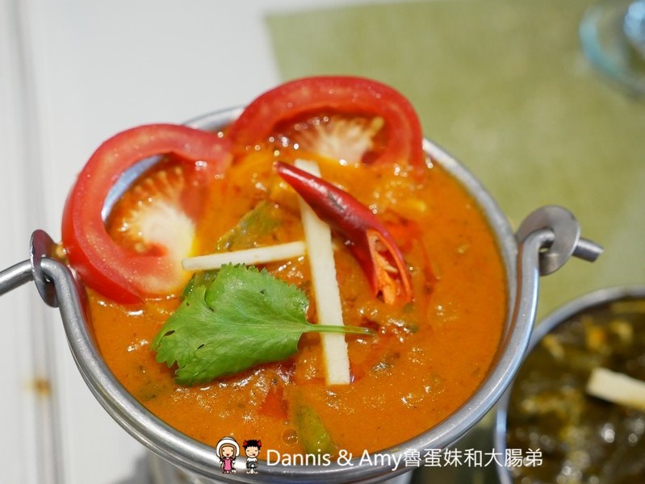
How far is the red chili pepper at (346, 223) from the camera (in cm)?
25.6
